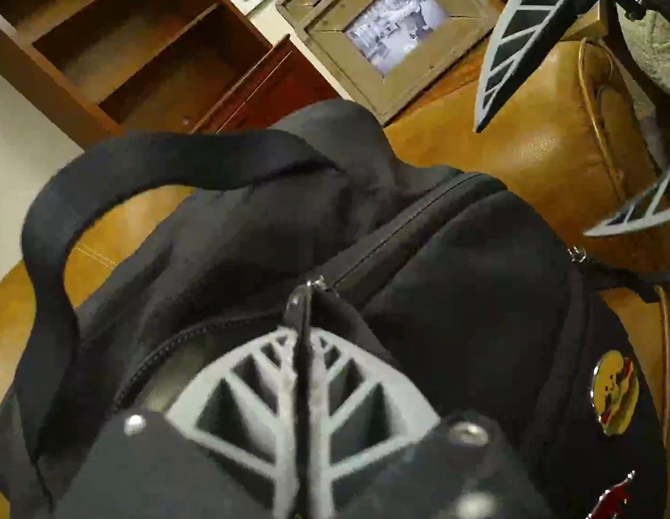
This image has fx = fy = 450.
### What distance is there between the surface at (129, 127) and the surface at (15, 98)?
0.47 m

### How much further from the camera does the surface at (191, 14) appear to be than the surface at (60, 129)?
0.34 m

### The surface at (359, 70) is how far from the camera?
0.81 m

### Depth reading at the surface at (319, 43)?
0.81 m

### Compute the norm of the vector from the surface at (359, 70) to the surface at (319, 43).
0.09 m

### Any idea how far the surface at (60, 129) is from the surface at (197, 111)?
0.62 m

